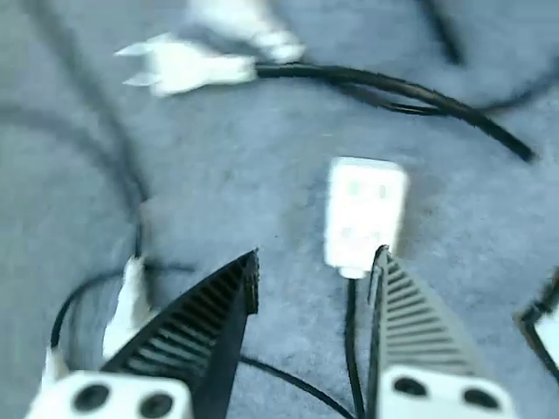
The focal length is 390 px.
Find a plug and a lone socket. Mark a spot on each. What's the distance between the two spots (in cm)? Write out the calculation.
Plug: pixel (179, 65), depth ≈ 16.3 cm
Lone socket: pixel (366, 212), depth ≈ 17.0 cm
Gap across the image ≈ 9.9 cm
Depth gap = 17.0 - 16.3 = 0.7 cm
Distance = √(gap across the image² + depth gap²) = √(9.9² + 0.7²) = 9.9 cm
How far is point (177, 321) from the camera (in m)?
0.10
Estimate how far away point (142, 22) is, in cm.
16.2
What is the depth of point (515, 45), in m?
0.15
